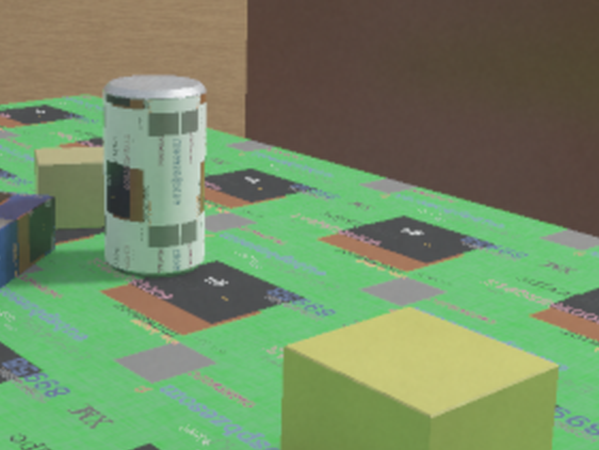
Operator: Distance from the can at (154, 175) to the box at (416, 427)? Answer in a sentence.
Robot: My estimate is 0.321 m.
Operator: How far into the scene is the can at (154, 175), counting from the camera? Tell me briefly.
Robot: About 0.698 m from the camera.
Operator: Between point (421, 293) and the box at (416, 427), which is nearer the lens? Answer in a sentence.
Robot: The box at (416, 427) is in front.
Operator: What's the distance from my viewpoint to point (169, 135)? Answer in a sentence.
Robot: Point (169, 135) sits about 0.693 m away.
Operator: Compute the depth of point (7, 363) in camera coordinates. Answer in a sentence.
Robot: It's roughly 0.587 m from the lens.
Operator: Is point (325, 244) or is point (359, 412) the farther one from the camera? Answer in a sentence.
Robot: I think point (325, 244).
